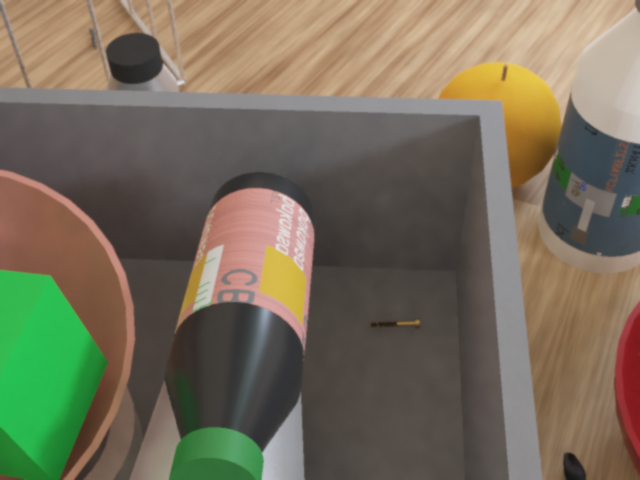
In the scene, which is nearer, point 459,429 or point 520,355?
point 520,355

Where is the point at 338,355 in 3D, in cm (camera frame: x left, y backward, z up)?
(-1.0, -46.4, -6.1)

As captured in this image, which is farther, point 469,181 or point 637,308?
point 469,181

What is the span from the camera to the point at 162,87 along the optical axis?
0.501 m

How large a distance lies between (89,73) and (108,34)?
4.7 centimetres

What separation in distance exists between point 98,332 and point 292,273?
3.63 inches

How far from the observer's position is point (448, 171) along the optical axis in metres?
0.440

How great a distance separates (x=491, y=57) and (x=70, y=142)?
32.5 centimetres

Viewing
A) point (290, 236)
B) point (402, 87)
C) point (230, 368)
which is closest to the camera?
point (230, 368)

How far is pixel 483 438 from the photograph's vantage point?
35.9 cm

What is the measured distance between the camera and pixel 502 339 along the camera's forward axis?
32.9 centimetres

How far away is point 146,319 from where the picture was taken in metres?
0.482

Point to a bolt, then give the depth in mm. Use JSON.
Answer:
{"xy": [397, 323], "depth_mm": 472}

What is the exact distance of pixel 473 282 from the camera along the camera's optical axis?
412mm

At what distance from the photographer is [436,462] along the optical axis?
0.423 metres

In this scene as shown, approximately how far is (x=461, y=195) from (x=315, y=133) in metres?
0.085

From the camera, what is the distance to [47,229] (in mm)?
391

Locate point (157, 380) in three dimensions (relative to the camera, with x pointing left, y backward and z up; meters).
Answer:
(0.085, -0.456, -0.073)
